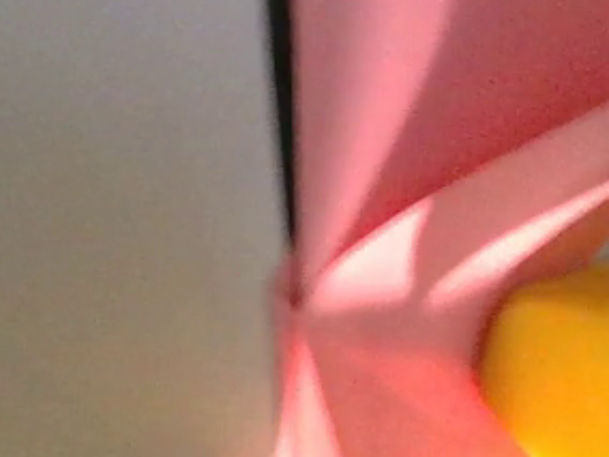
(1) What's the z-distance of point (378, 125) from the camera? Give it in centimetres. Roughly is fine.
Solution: 10 cm
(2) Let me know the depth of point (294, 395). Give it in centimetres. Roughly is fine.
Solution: 10 cm
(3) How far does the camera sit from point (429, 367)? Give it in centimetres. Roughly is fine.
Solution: 11 cm
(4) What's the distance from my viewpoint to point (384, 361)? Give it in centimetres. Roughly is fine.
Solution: 11 cm
